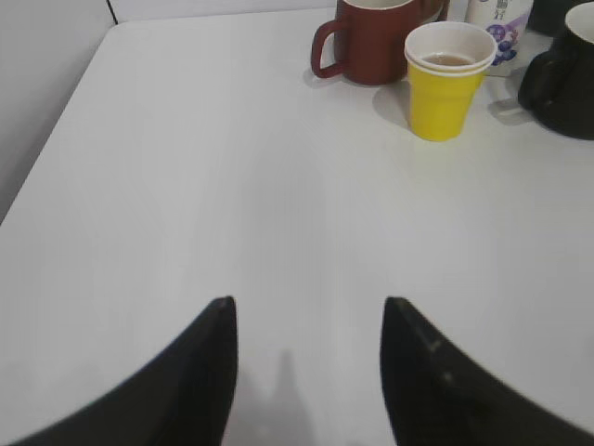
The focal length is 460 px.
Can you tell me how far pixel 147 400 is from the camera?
0.074m

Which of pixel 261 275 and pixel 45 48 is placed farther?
pixel 45 48

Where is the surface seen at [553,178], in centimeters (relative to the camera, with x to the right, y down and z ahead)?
(20.8, -2.3, 37.4)

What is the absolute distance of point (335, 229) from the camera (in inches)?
13.97

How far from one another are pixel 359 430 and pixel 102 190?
29.0 cm

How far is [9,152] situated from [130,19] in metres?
0.256

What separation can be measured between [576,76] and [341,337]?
11.22 inches

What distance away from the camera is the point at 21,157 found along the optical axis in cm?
48.5

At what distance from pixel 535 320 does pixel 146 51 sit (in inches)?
19.79

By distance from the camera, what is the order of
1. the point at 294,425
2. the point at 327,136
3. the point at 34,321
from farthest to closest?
the point at 327,136
the point at 34,321
the point at 294,425

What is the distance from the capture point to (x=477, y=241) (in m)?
0.338

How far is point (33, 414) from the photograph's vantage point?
0.916 ft

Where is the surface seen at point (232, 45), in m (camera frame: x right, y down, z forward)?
(-0.078, -0.196, 0.556)

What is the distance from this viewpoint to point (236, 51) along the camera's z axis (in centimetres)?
54.7

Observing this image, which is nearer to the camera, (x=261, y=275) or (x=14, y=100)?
(x=261, y=275)

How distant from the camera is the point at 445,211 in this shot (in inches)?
14.14

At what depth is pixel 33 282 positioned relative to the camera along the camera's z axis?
0.344m

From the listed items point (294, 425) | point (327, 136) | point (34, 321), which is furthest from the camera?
point (327, 136)

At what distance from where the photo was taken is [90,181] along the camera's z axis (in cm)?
41.3

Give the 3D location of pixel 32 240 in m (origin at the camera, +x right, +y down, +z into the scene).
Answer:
(-0.213, 0.026, 0.372)

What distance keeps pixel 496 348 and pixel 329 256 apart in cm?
12.4

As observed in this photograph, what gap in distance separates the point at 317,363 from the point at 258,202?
147mm

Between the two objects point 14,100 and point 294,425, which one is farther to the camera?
point 14,100
